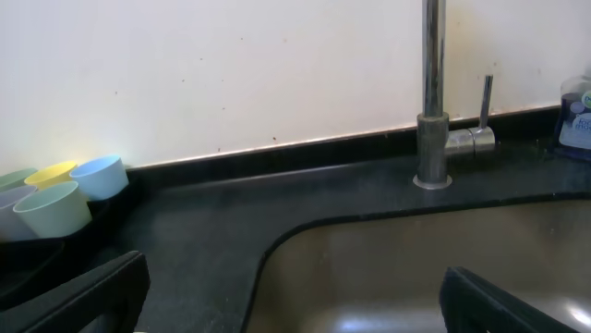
What's the distance from the claw tips to the faucet at (441, 143)?
1) 171 mm
2) 343 mm
2
